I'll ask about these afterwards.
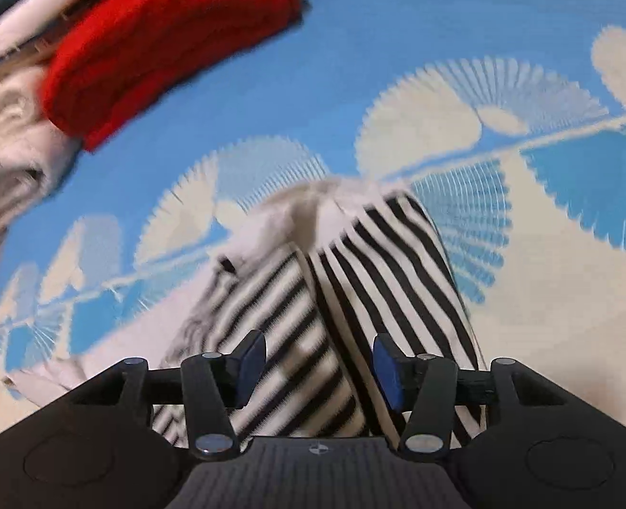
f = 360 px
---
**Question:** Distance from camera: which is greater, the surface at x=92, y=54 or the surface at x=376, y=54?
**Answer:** the surface at x=92, y=54

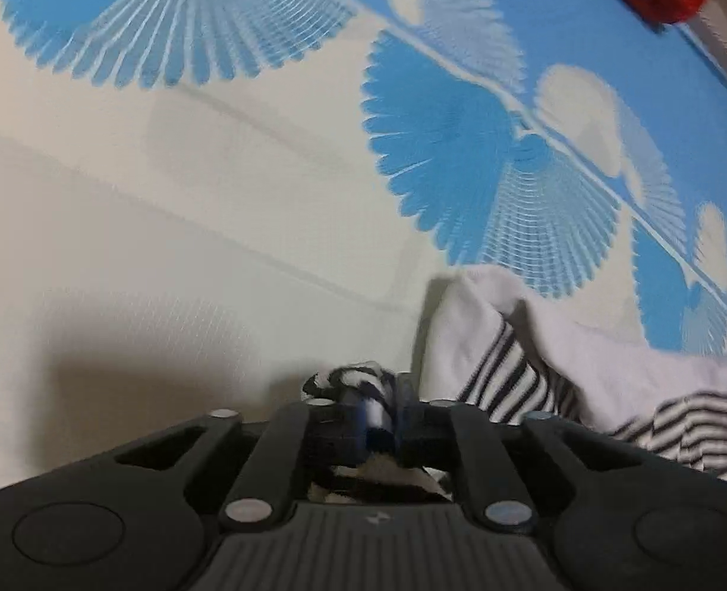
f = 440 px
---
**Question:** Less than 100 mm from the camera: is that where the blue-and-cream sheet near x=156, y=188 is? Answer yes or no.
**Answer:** no

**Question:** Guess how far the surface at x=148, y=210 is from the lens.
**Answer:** 186 mm

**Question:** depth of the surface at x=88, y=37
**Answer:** 178 mm

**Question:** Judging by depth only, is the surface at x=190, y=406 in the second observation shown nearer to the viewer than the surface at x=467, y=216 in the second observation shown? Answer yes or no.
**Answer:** yes

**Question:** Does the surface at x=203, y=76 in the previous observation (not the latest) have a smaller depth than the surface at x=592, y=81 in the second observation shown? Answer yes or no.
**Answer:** no

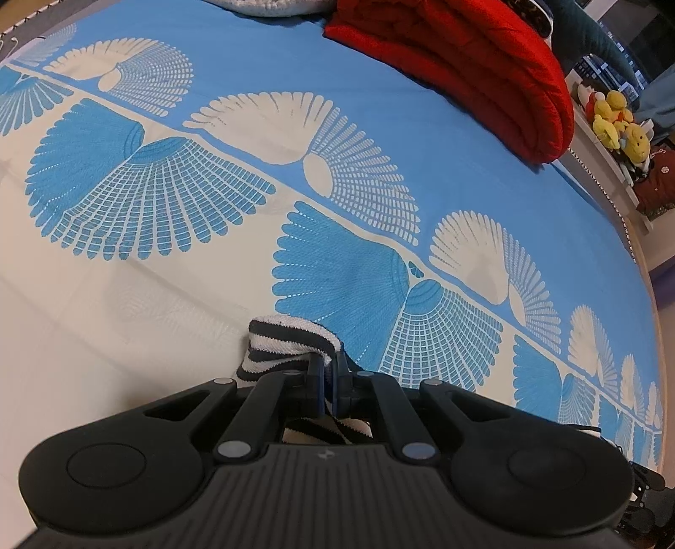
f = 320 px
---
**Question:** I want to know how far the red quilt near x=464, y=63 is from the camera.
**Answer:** 398 mm

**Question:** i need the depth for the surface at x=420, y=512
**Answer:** 41 mm

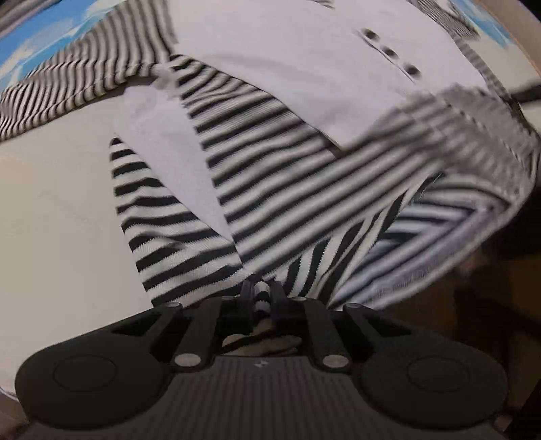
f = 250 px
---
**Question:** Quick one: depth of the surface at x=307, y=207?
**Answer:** 175 mm

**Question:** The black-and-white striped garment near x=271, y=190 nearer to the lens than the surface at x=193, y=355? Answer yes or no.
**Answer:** no

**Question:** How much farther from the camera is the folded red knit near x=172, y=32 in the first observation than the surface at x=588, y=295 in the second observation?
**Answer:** 206 mm

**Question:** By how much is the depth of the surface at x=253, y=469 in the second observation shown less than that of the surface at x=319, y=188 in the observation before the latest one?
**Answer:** 205 mm

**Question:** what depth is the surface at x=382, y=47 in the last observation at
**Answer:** 230 mm

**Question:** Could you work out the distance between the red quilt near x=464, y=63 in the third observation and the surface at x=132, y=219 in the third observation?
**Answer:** 533 mm

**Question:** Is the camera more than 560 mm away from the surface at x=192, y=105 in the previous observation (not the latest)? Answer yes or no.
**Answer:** no

